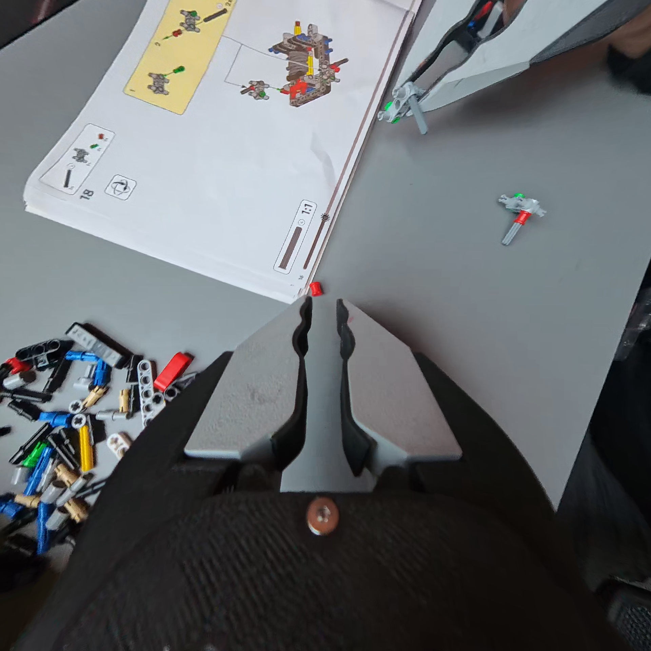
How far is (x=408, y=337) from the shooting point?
182 mm

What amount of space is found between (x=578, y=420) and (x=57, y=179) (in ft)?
1.246

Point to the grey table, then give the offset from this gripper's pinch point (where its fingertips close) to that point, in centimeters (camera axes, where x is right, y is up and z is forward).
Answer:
[440, 282], offset (8.1, 1.5, 3.9)

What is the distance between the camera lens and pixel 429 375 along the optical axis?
0.086 m

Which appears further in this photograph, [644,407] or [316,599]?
[644,407]

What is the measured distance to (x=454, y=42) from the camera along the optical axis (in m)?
0.238

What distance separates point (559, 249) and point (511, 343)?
85 millimetres

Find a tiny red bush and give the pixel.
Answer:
(316, 289)

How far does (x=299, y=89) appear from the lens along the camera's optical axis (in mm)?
205

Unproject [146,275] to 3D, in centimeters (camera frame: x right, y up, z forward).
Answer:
(-11.5, 3.2, 17.6)

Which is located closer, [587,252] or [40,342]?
[40,342]

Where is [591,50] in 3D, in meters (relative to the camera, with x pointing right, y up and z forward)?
(0.238, 0.246, 0.245)

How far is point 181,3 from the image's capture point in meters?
0.209

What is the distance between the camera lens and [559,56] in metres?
0.241

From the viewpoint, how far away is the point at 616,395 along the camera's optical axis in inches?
10.28

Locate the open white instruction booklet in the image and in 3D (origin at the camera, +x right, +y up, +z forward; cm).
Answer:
(211, 169), at (-8.0, 11.0, 19.2)

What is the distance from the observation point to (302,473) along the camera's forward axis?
160mm

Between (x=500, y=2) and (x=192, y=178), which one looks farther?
(x=500, y=2)

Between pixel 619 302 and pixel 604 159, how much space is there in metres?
0.123
